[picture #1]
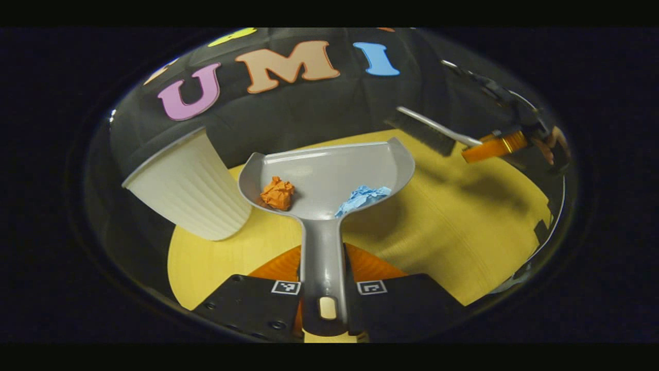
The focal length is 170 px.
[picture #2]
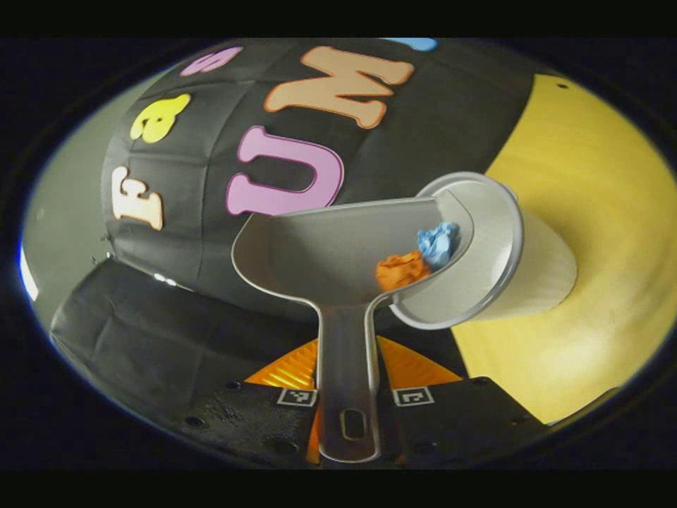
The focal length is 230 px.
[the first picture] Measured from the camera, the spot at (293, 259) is eleven centimetres away.
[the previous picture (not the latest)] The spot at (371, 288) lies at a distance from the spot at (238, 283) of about seven centimetres.
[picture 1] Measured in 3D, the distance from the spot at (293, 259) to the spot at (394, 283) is seven centimetres.
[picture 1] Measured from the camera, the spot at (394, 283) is seven centimetres away.
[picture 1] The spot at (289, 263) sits ten centimetres from the camera.
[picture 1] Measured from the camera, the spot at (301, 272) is nine centimetres away.
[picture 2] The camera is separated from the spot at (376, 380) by eight centimetres.
